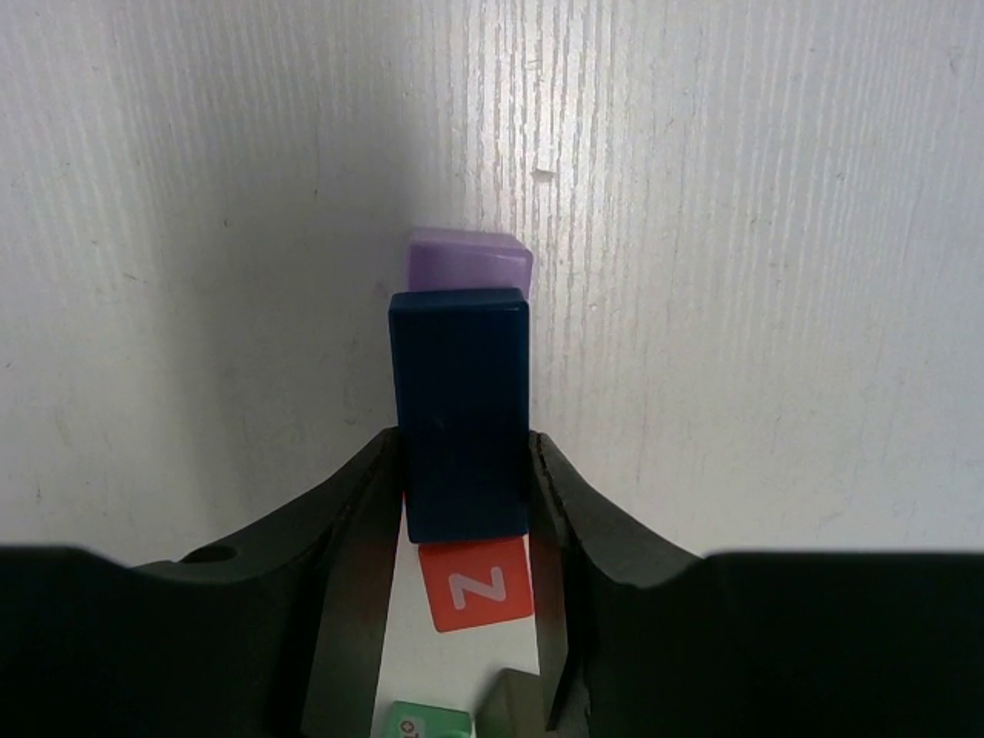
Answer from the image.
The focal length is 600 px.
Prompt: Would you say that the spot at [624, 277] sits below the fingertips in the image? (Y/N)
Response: N

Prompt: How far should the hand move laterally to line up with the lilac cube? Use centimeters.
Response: left by 0.4 centimetres

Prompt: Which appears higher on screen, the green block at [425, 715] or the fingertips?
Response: the fingertips

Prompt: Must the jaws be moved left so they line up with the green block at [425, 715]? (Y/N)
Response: Y

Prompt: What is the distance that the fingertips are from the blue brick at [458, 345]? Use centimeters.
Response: roughly 3.1 centimetres

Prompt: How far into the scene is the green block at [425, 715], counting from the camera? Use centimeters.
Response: roughly 21.8 centimetres

